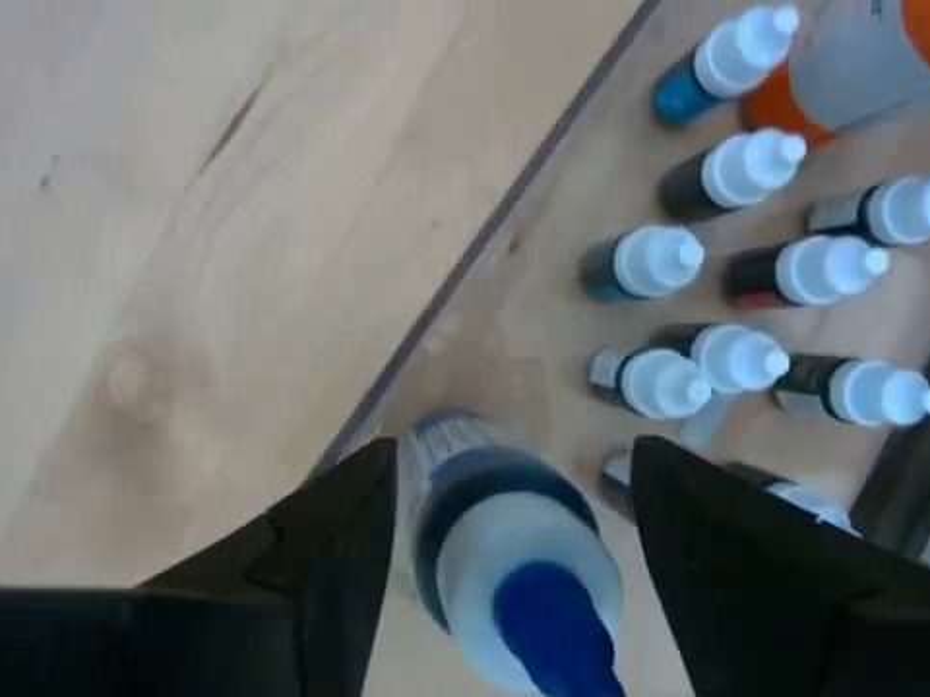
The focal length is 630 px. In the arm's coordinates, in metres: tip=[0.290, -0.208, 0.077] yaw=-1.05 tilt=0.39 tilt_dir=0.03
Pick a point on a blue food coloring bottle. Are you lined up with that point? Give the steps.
Blue food coloring bottle: at (502, 562)
Going straight down, the gripper lands at: (496, 464)
Gap right in the picture: about -0.005 m
Gap up in the picture: about -0.010 m
Picture right, in the arm's axes = (cos(yaw), sin(yaw)) = (cos(-1.05), sin(-1.05)) = (0.498, -0.867)
Picture up, in the arm's axes = (-sin(yaw), cos(yaw)) = (0.867, 0.498)
Move = gap right * picture right + gap up * picture up = -0.005 * (0.498, -0.867) + (-0.010) * (0.867, 0.498) = (-0.011, -0.001) m
Target = tip + move = (0.290, -0.208) + (-0.011, -0.001) = (0.279, -0.209) m
Length of the move = sqrt((-0.011)^2 + (-0.001)^2) = 0.011 m
Lined up (within 0.02 m)? 0.011 < 0.02, so yes
